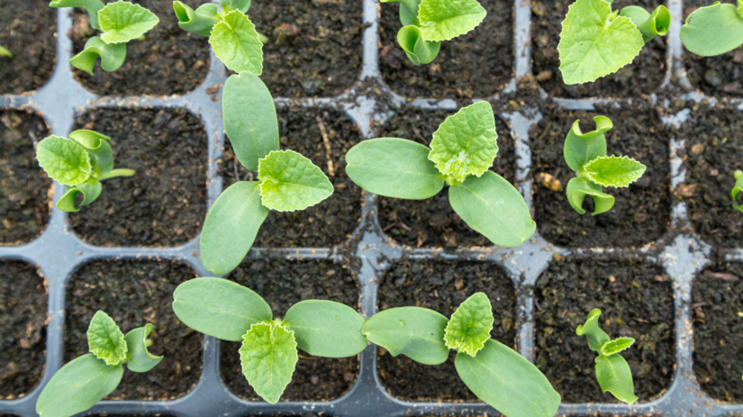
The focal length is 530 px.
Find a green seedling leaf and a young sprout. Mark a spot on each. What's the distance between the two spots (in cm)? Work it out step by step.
Green seedling leaf: pixel (249, 118), depth ≈ 13.4 cm
Young sprout: pixel (267, 330), depth ≈ 13.5 cm
Gap in the image plane ≈ 5.4 cm
Depth gap = 13.5 - 13.4 = 0.1 cm
Distance = √(gap in the image plane² + depth gap²) = √(5.4² + 0.1²) = 5.4 cm
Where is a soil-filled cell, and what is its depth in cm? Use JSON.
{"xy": [620, 317], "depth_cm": 16.0}
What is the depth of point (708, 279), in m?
0.162
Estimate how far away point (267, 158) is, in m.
0.132
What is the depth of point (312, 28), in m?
0.164
